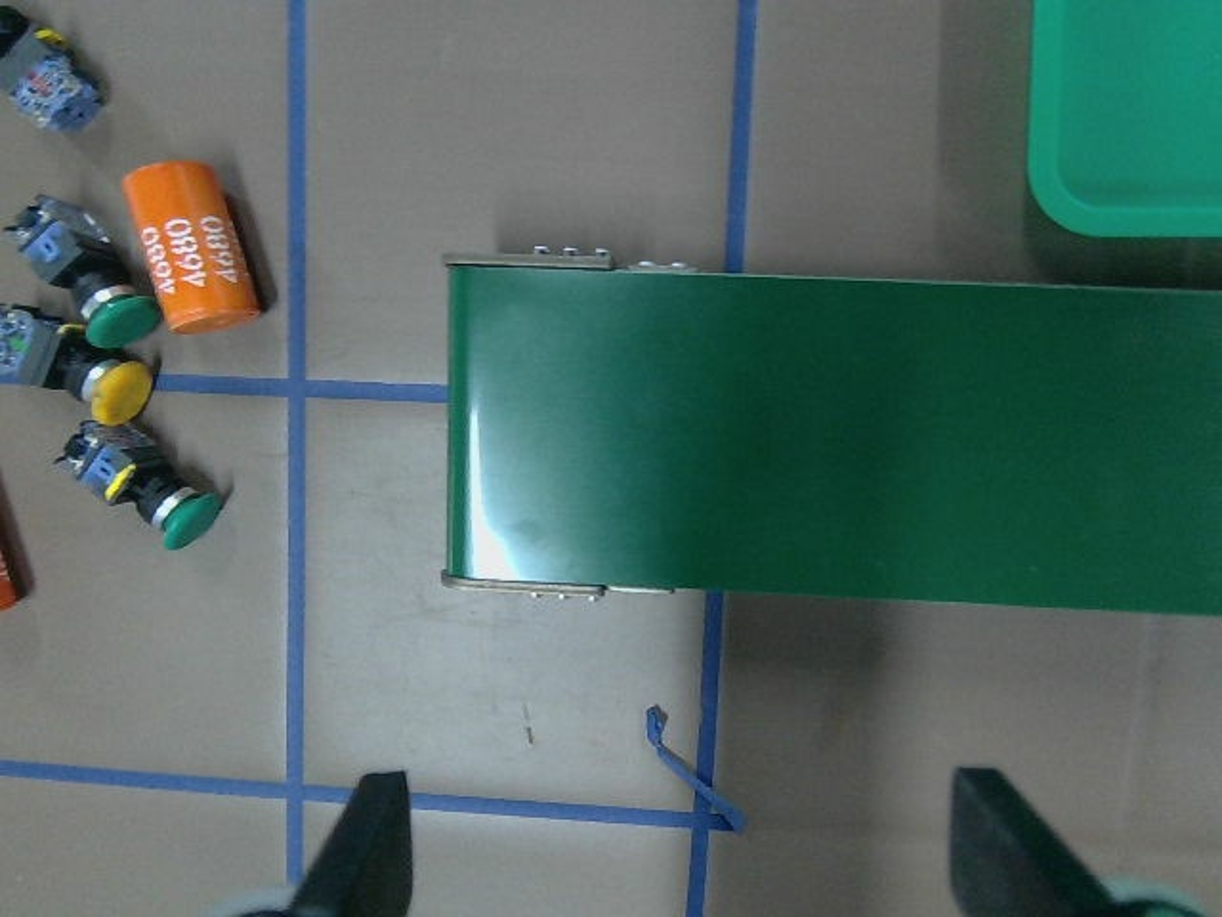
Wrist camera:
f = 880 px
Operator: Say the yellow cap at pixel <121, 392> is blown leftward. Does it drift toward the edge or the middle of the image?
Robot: the edge
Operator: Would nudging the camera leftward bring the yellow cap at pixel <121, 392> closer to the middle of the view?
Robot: yes
